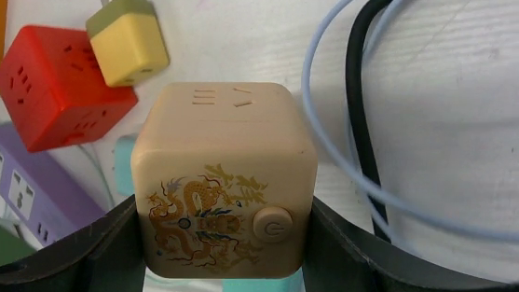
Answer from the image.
**Question:** To tow the red cube adapter toward the nearer side edge of the picture, do you pull it left?
**Answer:** Yes

**Question:** If a robot told to pick up whichever of the red cube adapter or the beige cube plug located at x=224, y=156 is on the right grabbed the wrong one, which did it grab?
**Answer:** The red cube adapter

**Question:** If the picture were mirrored top-to-bottom, would the beige cube plug located at x=224, y=156 then sit nearer the bottom edge than the red cube adapter?
**Answer:** No

**Question:** Does the red cube adapter miss out on being the more distant of it and the beige cube plug located at x=224, y=156 from the lens?
**Answer:** No

**Question:** If I poke the left side of the beige cube plug located at x=224, y=156, as seen in the image, does it move closer to the yellow plug located at x=124, y=32?
**Answer:** No

**Question:** After a horizontal flip of this photo, the gripper would be on which side of the yellow plug located at x=124, y=32: left or right?
**Answer:** Left

